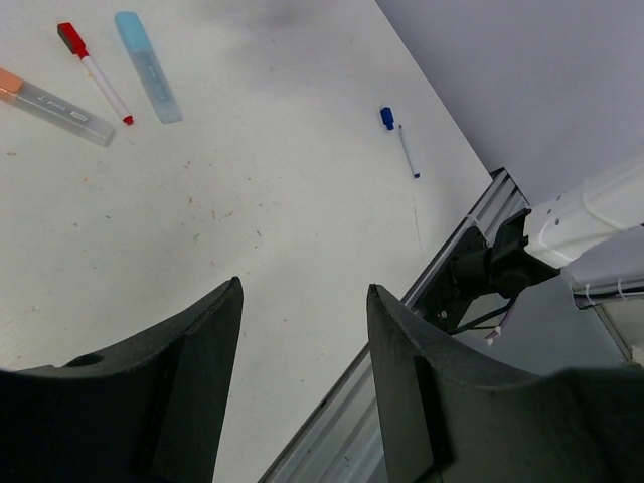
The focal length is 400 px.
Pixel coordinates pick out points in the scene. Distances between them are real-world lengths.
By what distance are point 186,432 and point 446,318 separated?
49.7 cm

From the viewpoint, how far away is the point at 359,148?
0.552m

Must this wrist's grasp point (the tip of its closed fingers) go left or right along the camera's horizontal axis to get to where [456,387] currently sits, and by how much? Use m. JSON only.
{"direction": "right", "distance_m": 0.026}

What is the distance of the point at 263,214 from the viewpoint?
0.440 meters

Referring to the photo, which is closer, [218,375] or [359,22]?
[218,375]

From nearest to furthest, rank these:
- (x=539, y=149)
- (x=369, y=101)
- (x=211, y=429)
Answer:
(x=211, y=429) < (x=369, y=101) < (x=539, y=149)

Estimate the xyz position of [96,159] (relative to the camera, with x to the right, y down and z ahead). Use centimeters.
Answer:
(-20.6, -7.8, 35.8)

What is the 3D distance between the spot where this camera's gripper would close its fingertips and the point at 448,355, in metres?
0.075

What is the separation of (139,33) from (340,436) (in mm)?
471

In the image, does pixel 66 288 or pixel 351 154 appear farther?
pixel 351 154

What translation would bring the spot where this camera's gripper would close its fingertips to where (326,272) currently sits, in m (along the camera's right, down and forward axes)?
(0.013, 0.016, 0.318)

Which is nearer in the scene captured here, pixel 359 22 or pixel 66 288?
pixel 66 288

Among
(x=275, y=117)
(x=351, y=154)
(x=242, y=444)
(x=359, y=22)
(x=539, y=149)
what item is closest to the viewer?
(x=242, y=444)

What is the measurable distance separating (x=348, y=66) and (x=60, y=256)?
1.507 ft

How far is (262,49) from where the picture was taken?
0.502 m

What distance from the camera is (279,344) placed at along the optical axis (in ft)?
1.345

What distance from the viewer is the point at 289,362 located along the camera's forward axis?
1.349 ft

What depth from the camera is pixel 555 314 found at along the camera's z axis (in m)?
0.717

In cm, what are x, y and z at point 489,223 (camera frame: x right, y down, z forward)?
(29.2, -3.5, 67.8)

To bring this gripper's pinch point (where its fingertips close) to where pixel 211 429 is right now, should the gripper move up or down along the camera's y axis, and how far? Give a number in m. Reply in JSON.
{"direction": "down", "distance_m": 0.034}

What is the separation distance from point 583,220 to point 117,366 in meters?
0.444

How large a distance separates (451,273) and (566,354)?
1.071 feet

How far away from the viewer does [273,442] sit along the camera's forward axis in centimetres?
38.0

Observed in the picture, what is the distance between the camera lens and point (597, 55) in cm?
56.9

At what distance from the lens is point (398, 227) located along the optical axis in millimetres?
553

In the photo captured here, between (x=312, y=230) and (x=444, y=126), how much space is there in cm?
36.4

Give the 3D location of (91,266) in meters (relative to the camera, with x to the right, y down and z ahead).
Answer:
(-0.196, 0.019, 0.334)
